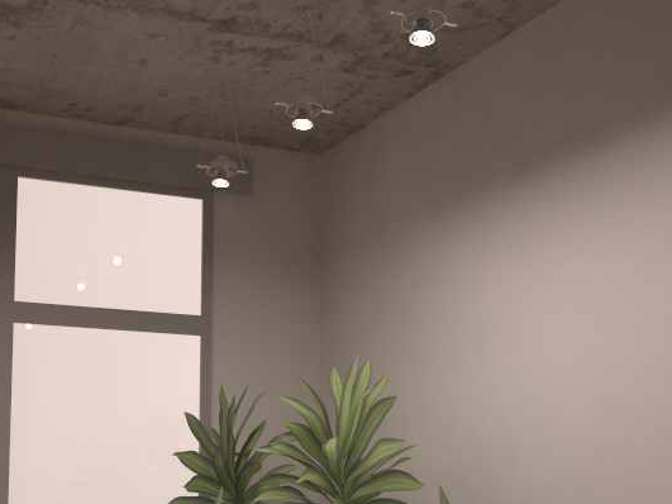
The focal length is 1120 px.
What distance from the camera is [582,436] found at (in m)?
3.85

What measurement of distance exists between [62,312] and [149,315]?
0.43 metres

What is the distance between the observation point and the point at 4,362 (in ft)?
16.4

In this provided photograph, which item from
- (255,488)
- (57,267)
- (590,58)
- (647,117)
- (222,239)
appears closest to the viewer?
(647,117)

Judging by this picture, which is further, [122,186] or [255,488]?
[122,186]

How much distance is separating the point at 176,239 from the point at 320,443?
1928 millimetres

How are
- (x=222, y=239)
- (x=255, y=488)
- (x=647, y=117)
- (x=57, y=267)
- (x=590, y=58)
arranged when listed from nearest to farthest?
1. (x=647, y=117)
2. (x=590, y=58)
3. (x=255, y=488)
4. (x=57, y=267)
5. (x=222, y=239)

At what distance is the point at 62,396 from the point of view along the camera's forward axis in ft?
16.8

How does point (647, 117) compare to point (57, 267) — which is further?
point (57, 267)

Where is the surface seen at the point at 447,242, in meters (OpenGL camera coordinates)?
(0.47, 0.03, -4.78)

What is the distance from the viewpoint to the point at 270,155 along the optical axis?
586 centimetres

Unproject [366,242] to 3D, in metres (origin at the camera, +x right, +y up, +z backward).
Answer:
(0.14, 0.04, -5.43)

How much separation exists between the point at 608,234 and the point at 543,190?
420mm

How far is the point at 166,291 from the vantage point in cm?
545

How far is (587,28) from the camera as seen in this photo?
411 cm

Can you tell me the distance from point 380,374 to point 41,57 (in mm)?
2031

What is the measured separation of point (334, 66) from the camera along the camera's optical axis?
483cm

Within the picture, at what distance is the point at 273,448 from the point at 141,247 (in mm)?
1776

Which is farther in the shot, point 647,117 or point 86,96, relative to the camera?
point 86,96

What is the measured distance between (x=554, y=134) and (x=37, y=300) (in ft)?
8.08

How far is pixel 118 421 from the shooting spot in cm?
520

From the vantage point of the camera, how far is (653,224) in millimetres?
3680

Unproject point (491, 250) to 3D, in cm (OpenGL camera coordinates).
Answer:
(61, 0, -448)
